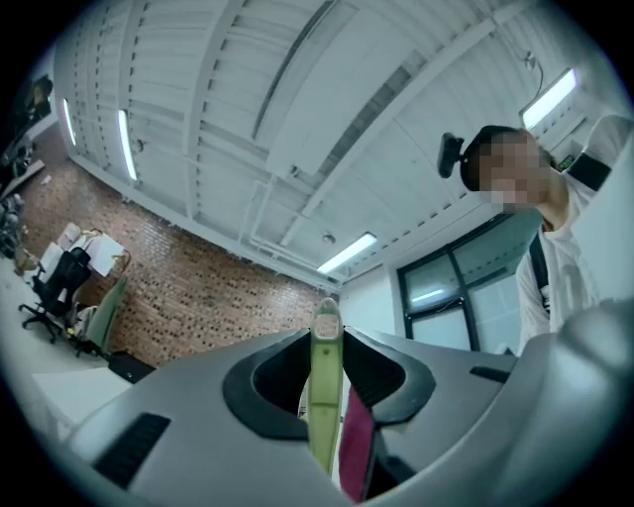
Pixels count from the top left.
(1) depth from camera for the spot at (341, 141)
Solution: 1.34 m
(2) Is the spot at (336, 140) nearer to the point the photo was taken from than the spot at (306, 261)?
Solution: yes
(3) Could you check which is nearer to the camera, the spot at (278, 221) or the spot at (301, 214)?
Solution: the spot at (301, 214)
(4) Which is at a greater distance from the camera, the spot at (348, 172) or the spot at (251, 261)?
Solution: the spot at (251, 261)
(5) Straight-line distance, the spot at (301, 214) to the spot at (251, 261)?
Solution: 1.38 m
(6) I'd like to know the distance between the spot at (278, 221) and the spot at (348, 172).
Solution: 1.29 m
